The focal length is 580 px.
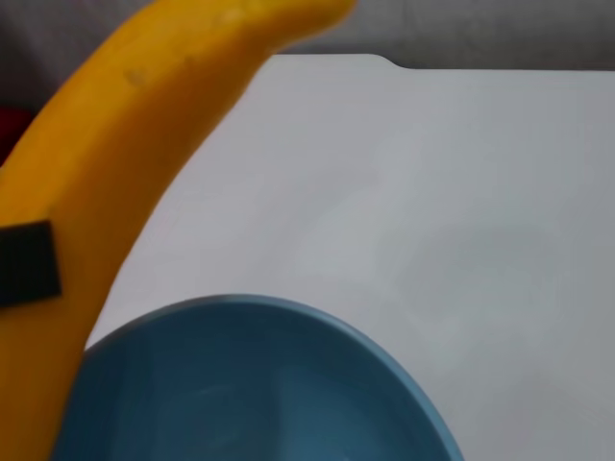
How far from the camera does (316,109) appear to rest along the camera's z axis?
542 mm

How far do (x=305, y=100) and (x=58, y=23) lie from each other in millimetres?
405

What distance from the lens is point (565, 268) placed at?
0.334 metres

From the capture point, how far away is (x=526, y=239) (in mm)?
357

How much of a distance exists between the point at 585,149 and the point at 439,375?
19.2 cm

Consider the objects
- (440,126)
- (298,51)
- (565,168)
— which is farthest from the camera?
(298,51)

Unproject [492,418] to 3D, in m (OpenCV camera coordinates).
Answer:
(0.087, 0.091, 0.287)

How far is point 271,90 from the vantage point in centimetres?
59.7

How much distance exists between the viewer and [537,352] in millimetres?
303

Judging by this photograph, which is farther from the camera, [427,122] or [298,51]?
[298,51]

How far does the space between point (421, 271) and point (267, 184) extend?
0.563 ft

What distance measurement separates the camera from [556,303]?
320mm

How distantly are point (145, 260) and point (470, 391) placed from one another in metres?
0.280

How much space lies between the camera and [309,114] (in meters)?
0.539

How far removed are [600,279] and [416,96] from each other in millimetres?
240

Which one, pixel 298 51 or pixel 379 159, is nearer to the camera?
pixel 379 159

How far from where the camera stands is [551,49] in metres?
0.479

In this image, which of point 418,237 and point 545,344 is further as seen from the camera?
point 418,237

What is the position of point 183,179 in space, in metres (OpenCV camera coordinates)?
(-0.120, -0.049, 0.535)

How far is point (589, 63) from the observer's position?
47.4 cm

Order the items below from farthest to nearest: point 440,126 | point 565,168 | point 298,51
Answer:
point 298,51
point 440,126
point 565,168

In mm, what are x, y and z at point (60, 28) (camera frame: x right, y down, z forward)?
(-331, -266, 766)

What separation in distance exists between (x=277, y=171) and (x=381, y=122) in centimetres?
9.8
